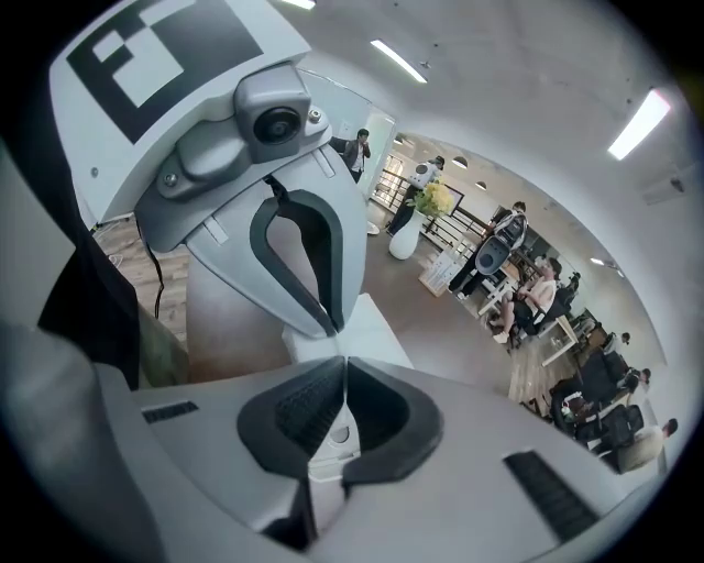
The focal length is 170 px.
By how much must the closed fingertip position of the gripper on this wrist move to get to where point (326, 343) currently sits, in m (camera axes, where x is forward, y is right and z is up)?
(0.002, -0.009, 0.009)

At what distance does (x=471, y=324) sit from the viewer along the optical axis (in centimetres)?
51.1

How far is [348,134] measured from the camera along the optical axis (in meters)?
2.919

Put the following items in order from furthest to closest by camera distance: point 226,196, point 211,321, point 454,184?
point 454,184, point 211,321, point 226,196

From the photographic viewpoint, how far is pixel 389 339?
126mm

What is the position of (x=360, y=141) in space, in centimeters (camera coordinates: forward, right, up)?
(261.6, 20.5, 262.4)

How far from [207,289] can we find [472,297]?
302.7 centimetres

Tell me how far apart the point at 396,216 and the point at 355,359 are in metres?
3.245

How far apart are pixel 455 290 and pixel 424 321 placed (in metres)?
2.150

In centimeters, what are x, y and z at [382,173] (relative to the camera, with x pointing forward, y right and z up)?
(413.6, 91.7, 296.9)

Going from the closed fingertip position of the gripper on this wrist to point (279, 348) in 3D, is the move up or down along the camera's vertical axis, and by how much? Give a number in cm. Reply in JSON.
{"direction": "down", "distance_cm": 6.9}

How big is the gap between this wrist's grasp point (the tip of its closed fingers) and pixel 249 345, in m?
0.228

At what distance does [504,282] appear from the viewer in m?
2.268

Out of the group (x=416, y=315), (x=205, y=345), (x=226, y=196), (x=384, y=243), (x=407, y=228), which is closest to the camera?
(x=226, y=196)

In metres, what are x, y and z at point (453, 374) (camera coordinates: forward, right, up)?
(0.337, 0.257, -0.235)

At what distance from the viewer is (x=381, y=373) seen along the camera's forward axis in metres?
0.065

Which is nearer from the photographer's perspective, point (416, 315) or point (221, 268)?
point (221, 268)

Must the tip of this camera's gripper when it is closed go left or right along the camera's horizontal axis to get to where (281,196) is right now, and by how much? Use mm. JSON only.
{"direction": "left", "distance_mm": 38}

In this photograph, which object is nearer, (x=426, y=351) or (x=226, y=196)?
(x=226, y=196)

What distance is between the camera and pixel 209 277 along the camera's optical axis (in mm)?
310

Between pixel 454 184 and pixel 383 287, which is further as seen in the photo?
pixel 454 184

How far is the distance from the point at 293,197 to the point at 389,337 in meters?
0.123

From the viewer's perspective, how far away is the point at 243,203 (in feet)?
0.269

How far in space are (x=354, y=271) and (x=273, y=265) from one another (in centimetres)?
5.4

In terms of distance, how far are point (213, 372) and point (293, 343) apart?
217 millimetres

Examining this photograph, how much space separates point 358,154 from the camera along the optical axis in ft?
8.843

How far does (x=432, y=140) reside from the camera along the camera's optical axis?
2.883 meters
